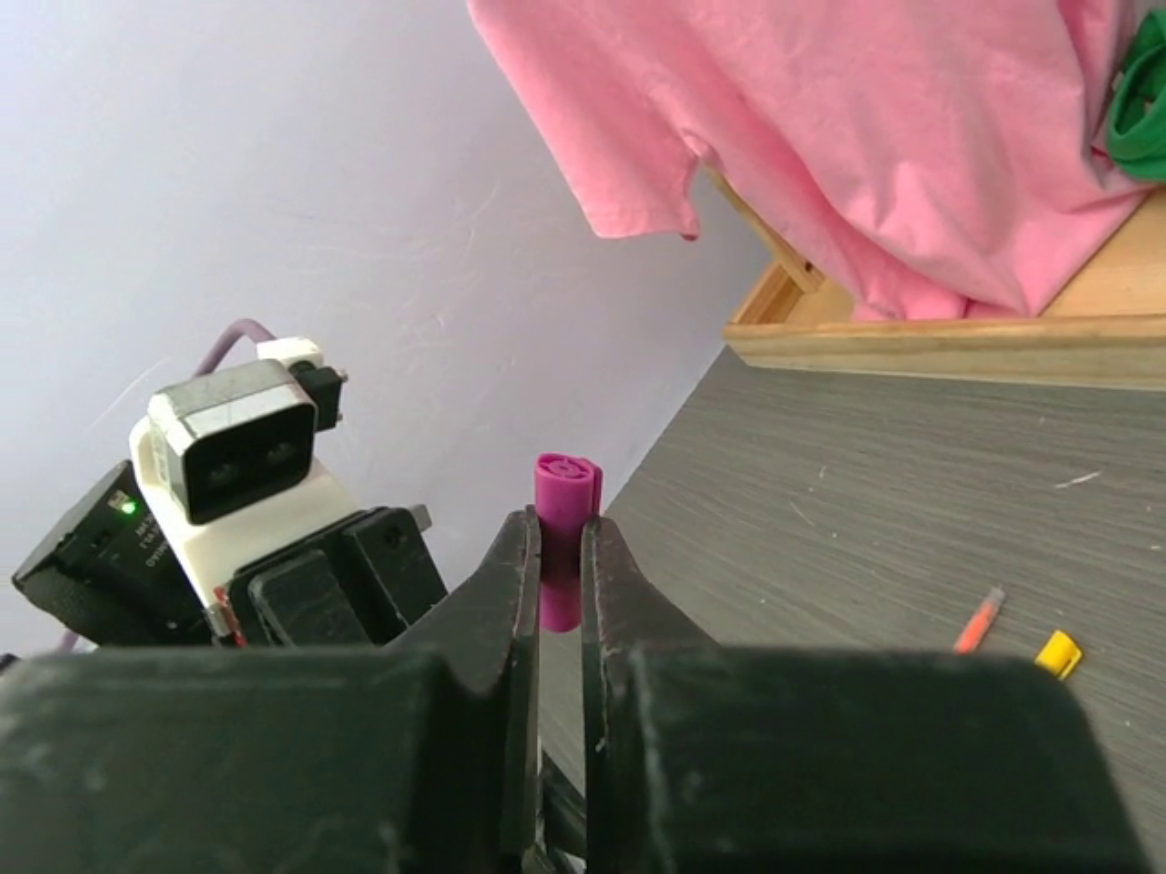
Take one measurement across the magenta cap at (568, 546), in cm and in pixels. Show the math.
Real span: about 3.6 cm
Endpoints: (568, 457), (568, 630)
Apparent span = 630 - 457 = 173 px
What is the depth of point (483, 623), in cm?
8.8
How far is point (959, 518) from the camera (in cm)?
46.5
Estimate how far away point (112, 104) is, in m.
0.60
